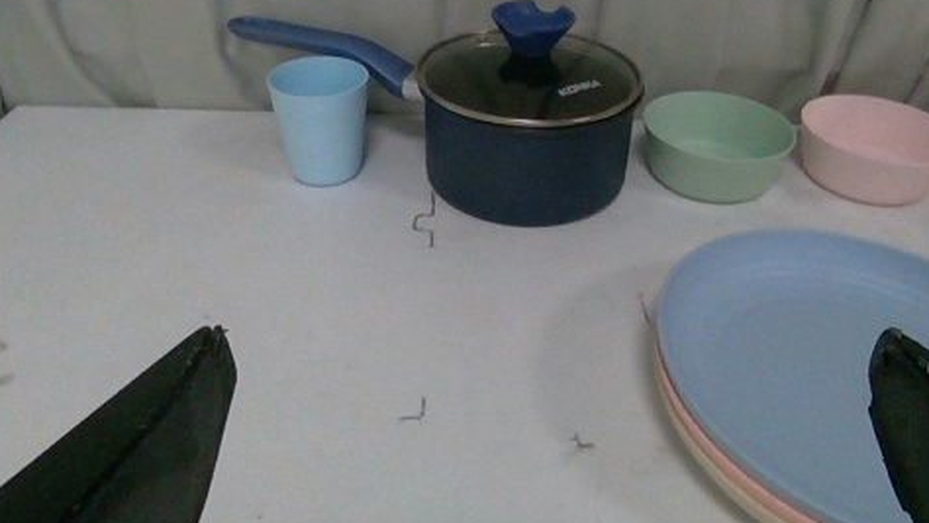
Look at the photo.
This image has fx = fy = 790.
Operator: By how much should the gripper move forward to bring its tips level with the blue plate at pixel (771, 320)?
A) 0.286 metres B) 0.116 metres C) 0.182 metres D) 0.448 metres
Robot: A
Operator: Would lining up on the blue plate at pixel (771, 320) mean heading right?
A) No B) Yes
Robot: B
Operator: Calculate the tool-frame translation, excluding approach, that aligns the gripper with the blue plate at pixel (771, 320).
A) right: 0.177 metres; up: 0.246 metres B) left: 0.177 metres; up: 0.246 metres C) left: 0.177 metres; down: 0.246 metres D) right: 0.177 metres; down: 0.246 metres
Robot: D
